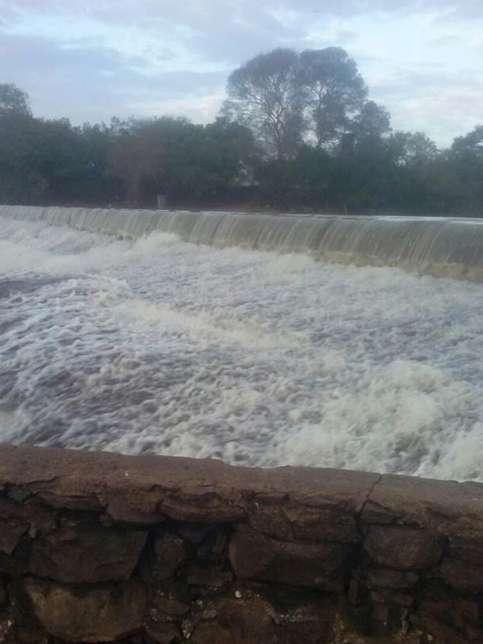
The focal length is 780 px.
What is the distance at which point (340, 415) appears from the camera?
12.6 feet

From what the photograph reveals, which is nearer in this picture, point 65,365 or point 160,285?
point 65,365

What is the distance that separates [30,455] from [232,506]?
0.71m

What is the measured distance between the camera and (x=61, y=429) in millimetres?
3974

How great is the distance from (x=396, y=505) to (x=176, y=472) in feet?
2.08

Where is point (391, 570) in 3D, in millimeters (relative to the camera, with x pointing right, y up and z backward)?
(378, -625, -1966)

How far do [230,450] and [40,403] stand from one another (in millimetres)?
1375

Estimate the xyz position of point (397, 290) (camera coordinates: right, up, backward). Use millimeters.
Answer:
(1419, 287, -7131)

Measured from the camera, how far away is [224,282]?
8.27 metres

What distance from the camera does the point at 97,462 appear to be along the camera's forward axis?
2.32 m

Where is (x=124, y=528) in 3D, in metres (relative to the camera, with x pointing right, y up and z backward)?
(-0.32, -0.57, -2.14)

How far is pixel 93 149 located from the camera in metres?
32.7

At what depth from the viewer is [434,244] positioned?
26.9 ft

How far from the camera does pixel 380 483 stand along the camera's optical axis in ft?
7.02

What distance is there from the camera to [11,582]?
225cm

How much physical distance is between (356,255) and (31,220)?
459 inches

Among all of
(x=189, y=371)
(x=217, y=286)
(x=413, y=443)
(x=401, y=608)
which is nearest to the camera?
(x=401, y=608)

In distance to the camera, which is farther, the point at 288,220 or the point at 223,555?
the point at 288,220

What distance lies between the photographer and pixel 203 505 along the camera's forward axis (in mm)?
2094

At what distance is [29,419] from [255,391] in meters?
1.23

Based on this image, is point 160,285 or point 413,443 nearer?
point 413,443

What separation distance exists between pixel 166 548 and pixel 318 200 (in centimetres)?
2668

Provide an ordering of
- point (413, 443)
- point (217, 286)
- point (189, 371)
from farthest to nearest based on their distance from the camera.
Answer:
point (217, 286)
point (189, 371)
point (413, 443)
